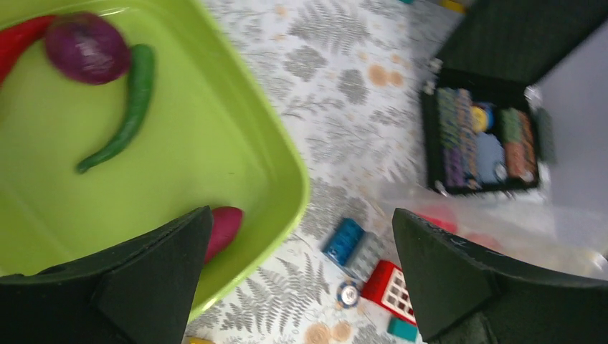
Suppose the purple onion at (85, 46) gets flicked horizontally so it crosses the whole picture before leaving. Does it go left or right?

right

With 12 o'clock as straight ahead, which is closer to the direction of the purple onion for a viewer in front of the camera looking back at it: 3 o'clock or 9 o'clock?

3 o'clock

